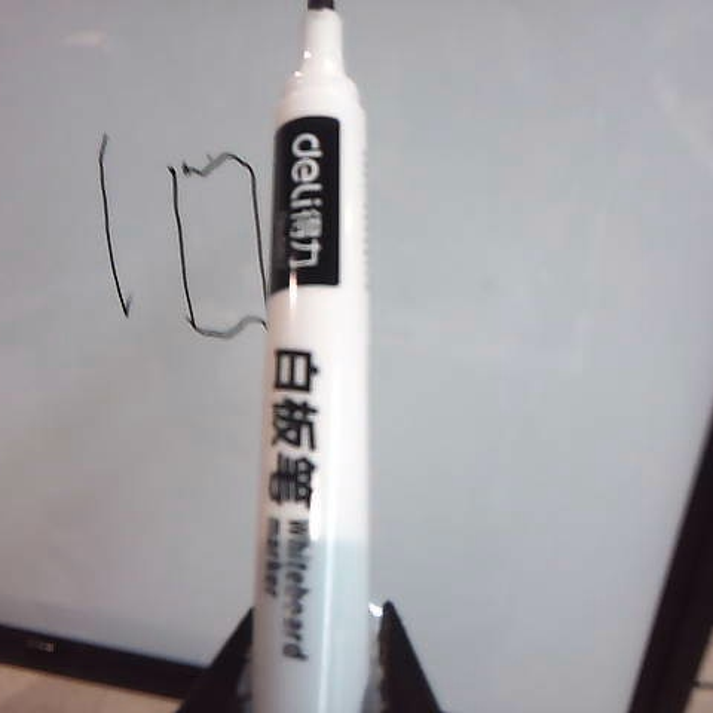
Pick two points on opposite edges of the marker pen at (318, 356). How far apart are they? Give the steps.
Physical size ≈ 1.4 cm
Opposite edges: (270, 355), (368, 359)
Size in the image = sqrt((368 - 270)^2 + (359 - 355)^2) = 98 px
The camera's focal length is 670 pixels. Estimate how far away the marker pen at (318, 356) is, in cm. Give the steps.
Depth = focal length * physical size / size in the image = 670 * 1.4 / 98 = 9.6 cm
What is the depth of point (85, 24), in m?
0.382
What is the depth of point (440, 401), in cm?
44.6
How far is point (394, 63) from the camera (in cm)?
35.7
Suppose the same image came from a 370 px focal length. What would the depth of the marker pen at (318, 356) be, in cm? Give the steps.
Depth = focal length * physical size / size in the image = 370 * 1.4 / 98 = 5.3 cm
